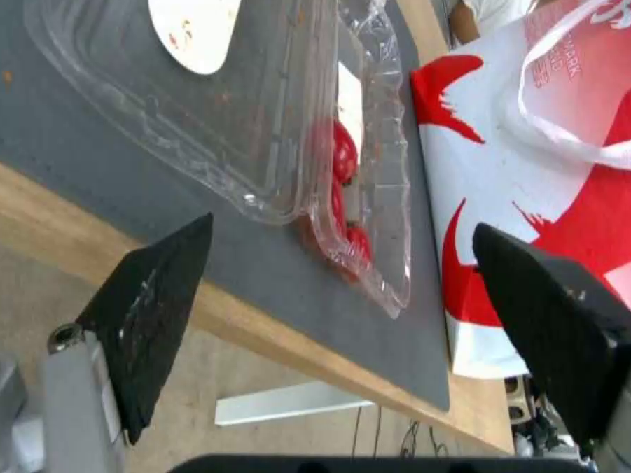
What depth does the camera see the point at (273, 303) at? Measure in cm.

16.2 centimetres.

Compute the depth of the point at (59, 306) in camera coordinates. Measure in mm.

684 millimetres.

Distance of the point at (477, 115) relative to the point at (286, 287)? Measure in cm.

28.5 centimetres.

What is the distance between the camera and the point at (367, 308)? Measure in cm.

23.5 centimetres.

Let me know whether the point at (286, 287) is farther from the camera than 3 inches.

Yep.

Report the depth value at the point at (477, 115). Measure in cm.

35.5 centimetres.

